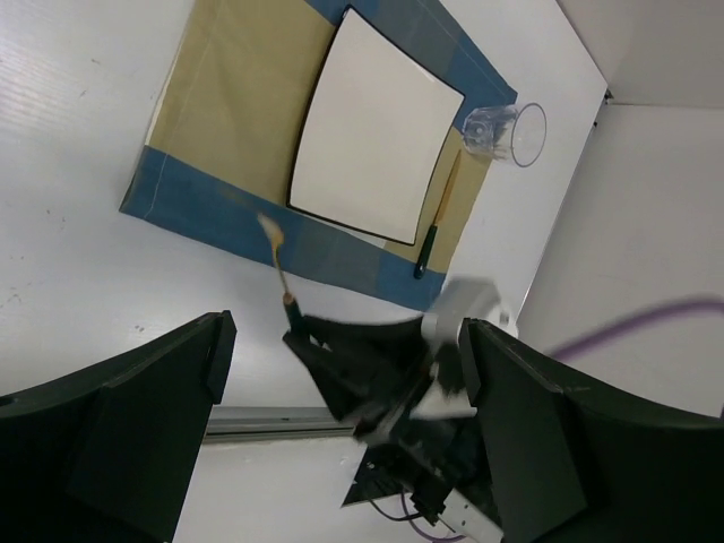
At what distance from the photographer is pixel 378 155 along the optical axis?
0.540 metres

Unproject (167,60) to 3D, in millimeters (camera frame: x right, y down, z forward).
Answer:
(-165, -183, 374)

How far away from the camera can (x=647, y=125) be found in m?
0.873

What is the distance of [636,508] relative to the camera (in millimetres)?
61

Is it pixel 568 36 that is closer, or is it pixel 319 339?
pixel 319 339

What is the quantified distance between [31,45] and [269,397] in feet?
1.372

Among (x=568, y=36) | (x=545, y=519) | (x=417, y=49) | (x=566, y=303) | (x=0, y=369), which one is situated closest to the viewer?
(x=545, y=519)

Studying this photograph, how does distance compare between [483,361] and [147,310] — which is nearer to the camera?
[483,361]

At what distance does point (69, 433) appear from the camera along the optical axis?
2.85 inches

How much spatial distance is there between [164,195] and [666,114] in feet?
3.032

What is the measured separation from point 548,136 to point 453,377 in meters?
0.696

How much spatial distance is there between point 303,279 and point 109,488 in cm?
45.4

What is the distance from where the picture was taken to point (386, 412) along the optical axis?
26.8 cm

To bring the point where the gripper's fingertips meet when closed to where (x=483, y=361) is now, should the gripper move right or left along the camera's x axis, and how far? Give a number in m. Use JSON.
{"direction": "right", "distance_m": 0.042}

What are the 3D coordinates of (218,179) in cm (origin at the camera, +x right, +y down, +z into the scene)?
(-13.9, -9.3, 42.9)

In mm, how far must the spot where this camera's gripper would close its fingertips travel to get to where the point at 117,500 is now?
81

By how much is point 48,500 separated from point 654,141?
1.047m

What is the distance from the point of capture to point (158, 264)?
42.2 cm

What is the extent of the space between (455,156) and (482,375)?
21.85 inches

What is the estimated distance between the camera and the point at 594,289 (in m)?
0.880

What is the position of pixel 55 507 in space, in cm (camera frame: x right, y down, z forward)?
(-4.9, 3.7, 7.1)

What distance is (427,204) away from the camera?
24.82 inches

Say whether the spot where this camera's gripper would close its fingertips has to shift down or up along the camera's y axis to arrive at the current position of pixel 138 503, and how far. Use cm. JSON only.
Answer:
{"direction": "down", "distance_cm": 3.2}

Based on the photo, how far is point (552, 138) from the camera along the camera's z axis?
79.4 centimetres

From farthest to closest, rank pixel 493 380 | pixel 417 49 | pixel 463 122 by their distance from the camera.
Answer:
pixel 463 122 → pixel 417 49 → pixel 493 380

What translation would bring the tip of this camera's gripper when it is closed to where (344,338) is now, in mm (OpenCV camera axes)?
(-6, 28, 168)

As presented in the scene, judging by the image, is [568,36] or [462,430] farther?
[568,36]
